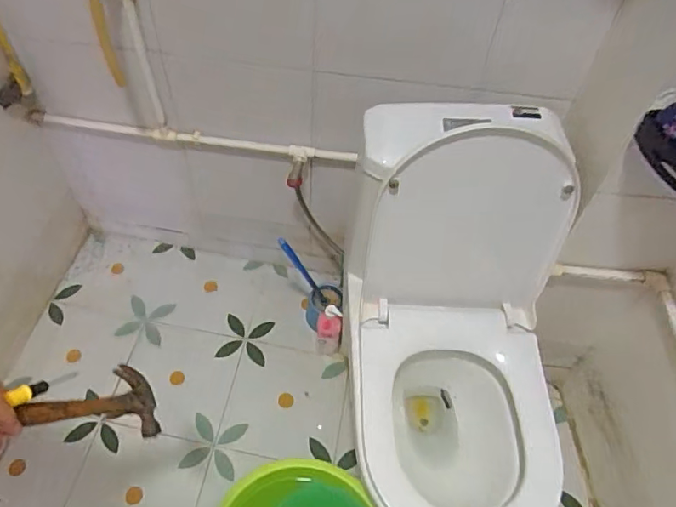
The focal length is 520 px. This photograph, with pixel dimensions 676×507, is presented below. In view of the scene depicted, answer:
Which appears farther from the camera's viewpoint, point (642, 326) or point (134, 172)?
point (134, 172)

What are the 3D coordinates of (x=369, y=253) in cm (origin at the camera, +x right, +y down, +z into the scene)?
(6.3, 0.1, 108.2)

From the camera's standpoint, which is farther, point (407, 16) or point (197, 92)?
point (197, 92)

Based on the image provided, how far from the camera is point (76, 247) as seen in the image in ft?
5.17

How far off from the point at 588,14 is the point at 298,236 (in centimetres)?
83.6

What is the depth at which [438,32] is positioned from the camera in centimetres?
95.2

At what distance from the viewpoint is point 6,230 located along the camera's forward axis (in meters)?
1.20

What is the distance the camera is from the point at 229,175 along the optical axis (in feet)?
4.32

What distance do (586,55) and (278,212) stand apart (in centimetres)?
77.0

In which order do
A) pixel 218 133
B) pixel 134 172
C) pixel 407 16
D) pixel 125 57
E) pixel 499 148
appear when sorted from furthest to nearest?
pixel 134 172, pixel 218 133, pixel 125 57, pixel 407 16, pixel 499 148

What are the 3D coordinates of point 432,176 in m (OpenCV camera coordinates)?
(0.156, -0.128, 0.881)

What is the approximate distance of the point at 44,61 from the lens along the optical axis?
1.09m

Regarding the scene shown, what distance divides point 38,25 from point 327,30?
589 millimetres

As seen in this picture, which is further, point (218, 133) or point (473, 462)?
point (218, 133)

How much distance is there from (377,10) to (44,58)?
2.365ft

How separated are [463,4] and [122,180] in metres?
0.96

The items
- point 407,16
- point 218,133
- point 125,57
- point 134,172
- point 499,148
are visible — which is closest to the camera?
point 499,148

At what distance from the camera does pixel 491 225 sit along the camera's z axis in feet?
3.09

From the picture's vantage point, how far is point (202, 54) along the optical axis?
108.0cm

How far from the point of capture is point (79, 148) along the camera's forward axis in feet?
4.27

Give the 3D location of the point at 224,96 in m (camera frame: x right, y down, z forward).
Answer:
(-0.258, -0.355, 1.156)

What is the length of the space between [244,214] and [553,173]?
2.730ft

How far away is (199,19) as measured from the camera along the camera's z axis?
1.02m
